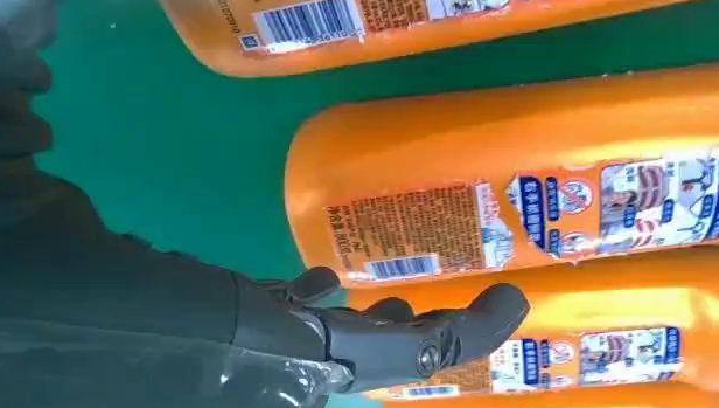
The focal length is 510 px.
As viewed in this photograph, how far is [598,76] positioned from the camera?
0.658 feet

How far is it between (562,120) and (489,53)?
0.05m

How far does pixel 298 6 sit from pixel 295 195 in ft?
0.28

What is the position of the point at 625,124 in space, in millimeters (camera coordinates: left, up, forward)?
(-99, 30, 179)

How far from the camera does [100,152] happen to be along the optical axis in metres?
0.29

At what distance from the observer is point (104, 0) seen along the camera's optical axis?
9.04 inches

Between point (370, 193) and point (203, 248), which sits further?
point (203, 248)

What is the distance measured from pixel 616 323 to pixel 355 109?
0.17m

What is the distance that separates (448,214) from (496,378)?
0.411ft

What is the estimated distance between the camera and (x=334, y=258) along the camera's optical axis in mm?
219

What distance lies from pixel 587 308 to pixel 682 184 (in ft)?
0.31

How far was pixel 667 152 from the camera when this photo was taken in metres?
0.18

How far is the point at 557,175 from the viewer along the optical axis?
0.19 m

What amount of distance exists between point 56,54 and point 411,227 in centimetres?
19.5

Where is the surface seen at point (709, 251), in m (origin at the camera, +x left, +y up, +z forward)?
(-0.189, -0.026, 0.259)

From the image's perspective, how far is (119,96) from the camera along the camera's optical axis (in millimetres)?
266

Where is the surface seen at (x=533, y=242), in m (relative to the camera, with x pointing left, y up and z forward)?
(-0.072, -0.016, 0.203)

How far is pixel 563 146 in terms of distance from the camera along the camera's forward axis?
0.18 metres

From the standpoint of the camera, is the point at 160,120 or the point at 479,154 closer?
the point at 479,154

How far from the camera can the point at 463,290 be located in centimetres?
26.9

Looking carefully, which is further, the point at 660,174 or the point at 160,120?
the point at 160,120
